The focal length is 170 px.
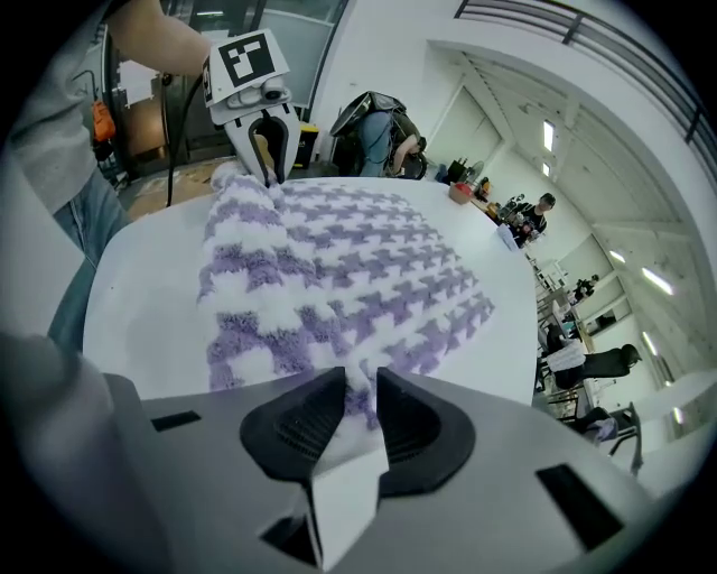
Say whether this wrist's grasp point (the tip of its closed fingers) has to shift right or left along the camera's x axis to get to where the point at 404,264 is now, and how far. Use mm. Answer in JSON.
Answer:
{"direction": "right", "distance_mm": 72}

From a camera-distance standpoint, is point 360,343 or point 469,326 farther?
point 469,326

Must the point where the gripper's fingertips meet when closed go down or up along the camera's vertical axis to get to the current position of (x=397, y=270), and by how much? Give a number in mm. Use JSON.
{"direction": "up", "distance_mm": 74}

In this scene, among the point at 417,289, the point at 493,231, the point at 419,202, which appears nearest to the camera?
the point at 417,289

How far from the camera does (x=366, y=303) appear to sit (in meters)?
0.186

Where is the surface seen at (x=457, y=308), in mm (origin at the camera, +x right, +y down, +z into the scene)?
(144, 35, 234)

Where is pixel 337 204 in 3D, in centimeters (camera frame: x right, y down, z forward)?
(-4.2, -14.4, 28.3)

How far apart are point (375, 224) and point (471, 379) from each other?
27.3cm

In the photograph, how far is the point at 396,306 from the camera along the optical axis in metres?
0.195

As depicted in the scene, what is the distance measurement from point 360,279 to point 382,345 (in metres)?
0.081

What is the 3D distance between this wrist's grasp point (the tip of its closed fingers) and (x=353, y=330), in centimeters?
5.7

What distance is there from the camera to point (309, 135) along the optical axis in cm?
168.5

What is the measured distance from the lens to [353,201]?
0.308m

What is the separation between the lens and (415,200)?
0.431 metres

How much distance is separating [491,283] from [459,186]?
0.481m

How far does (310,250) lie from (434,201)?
470 millimetres

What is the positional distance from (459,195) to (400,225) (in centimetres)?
46.8

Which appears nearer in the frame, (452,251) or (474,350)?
(474,350)

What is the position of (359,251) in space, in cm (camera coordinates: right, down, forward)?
(-0.3, -4.7, 23.1)

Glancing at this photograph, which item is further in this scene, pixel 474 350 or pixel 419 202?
pixel 419 202

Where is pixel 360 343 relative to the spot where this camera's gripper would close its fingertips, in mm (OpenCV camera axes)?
(6, 3, 52)

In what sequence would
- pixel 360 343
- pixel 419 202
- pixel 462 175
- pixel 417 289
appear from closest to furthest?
pixel 360 343
pixel 417 289
pixel 419 202
pixel 462 175

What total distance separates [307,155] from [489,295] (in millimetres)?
2605

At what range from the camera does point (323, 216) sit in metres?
0.250

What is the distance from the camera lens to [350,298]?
0.184 meters

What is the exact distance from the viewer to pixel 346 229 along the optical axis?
0.821 ft

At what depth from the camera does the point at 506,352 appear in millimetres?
227
